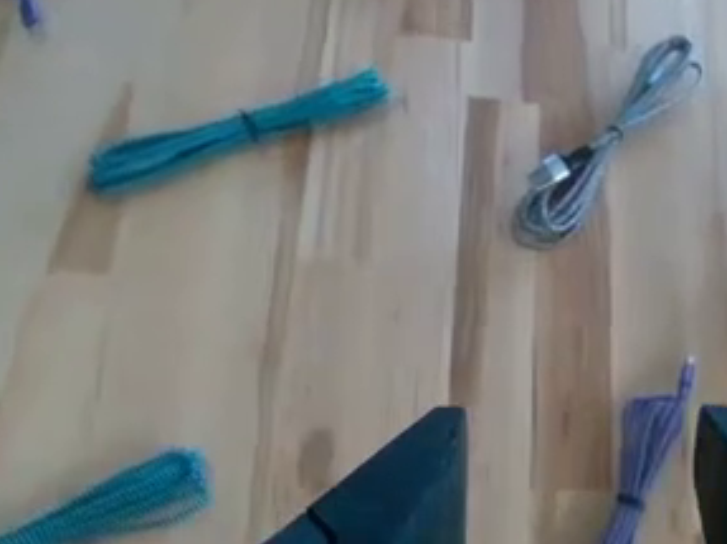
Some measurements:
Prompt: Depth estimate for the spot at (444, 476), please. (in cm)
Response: 8.3 centimetres.

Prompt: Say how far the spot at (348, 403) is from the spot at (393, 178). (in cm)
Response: 13.4 centimetres.

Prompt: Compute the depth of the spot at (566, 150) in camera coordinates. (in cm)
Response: 48.5 centimetres.

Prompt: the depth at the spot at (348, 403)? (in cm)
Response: 43.4 centimetres.

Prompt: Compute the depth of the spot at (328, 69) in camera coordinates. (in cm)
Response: 50.7 centimetres.

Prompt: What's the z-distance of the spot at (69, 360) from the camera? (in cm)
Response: 44.7 centimetres.

